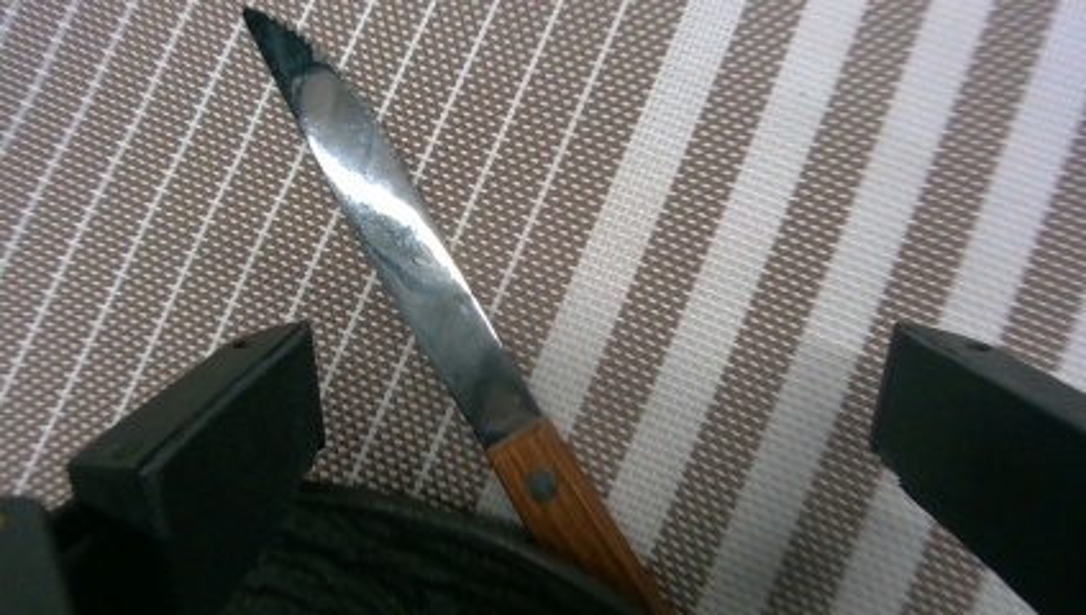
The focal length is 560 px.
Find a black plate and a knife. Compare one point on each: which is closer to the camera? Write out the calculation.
Black plate: at (398, 567), depth ~ 8.6 cm
Knife: at (408, 252), depth ~ 11.2 cm
Depths: 8.6 < 11.2
Closer: black plate
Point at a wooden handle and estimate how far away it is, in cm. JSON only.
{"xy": [559, 500], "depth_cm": 9.2}
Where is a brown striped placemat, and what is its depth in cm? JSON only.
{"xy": [772, 193], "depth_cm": 11.1}
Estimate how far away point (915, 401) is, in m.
0.078
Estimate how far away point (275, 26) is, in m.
0.120
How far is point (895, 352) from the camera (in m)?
0.081
